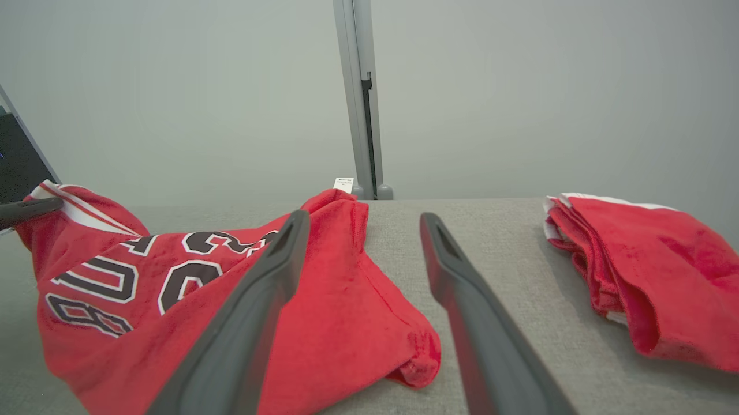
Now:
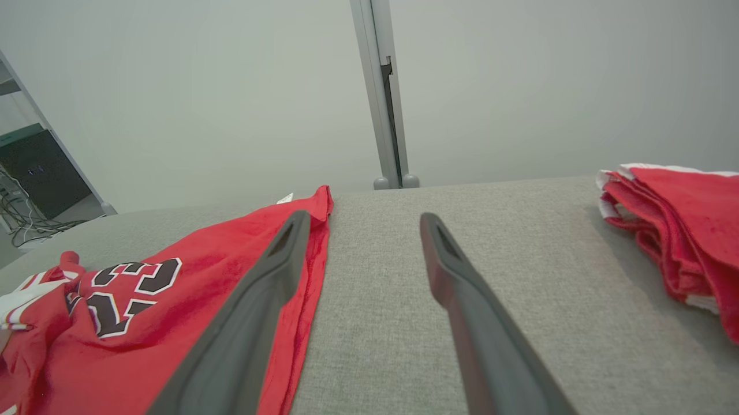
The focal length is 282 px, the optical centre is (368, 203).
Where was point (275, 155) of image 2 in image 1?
[252, 159]
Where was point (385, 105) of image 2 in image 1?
[364, 118]
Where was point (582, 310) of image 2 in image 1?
[519, 321]
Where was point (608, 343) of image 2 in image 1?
[538, 351]
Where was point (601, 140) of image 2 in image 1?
[560, 164]
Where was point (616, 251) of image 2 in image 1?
[555, 269]
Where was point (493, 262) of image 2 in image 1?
hidden
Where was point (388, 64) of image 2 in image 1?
[368, 80]
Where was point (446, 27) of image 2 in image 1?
[424, 50]
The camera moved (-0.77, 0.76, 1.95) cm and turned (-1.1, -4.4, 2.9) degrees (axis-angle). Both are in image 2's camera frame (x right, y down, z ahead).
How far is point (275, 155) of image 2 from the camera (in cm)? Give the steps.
Same point in image 1: (252, 159)
Lens distortion: small
With the camera's turn undone = (252, 159) rotated by (1.1, 4.4, -2.9) degrees = (274, 160)
Shift in y = 160 − 155 = 5 px, too small to triangulate
Estimated depth ≈ 69.7 cm
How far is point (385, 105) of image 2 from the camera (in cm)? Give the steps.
Same point in image 1: (364, 118)
Lens distortion: small
With the camera's turn undone = (364, 118) rotated by (1.1, 4.4, -2.9) degrees = (381, 112)
Shift in y = 112 − 105 = 7 px, too small to triangulate
Estimated depth ≈ 59.4 cm
